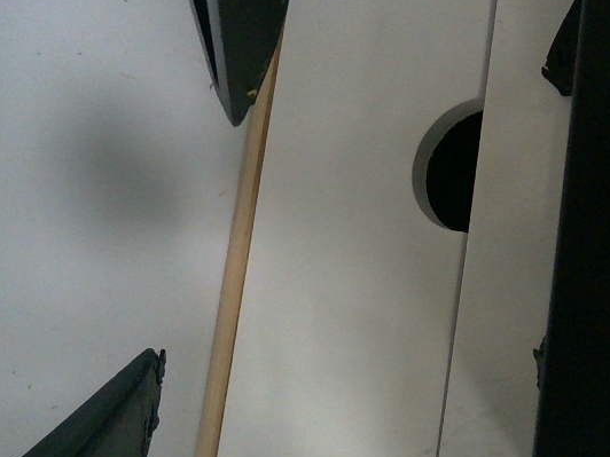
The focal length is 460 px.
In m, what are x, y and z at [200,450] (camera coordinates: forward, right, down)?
(0.196, -0.046, 0.098)

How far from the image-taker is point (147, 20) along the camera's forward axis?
7.38 inches

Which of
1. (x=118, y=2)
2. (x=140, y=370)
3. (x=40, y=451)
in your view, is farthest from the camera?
(x=118, y=2)

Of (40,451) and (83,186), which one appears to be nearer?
(40,451)

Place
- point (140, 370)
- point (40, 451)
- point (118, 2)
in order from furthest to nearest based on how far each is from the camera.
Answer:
point (118, 2) > point (140, 370) > point (40, 451)

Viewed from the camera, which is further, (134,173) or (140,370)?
(134,173)

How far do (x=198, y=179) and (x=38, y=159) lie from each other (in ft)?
0.203

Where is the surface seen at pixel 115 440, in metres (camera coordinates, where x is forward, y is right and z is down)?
(0.077, -0.033, 0.037)

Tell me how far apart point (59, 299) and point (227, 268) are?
7.0cm

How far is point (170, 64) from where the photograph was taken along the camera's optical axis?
19.2cm

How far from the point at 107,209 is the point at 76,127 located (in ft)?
0.106

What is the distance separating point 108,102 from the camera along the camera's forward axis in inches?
7.00

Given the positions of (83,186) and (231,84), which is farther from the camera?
(83,186)

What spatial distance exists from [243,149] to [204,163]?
0.069 ft

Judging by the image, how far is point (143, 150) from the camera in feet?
0.608

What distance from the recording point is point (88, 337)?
0.172 metres

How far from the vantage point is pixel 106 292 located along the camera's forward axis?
176 mm

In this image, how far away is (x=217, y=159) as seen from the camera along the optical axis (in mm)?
204

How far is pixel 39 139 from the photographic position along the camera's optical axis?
16.4cm

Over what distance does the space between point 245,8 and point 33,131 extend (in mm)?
123

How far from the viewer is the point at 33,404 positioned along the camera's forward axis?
16.0 centimetres

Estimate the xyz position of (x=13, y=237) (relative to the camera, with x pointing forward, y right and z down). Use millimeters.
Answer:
(158, -104, 3)

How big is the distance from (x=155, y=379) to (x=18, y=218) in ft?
0.333
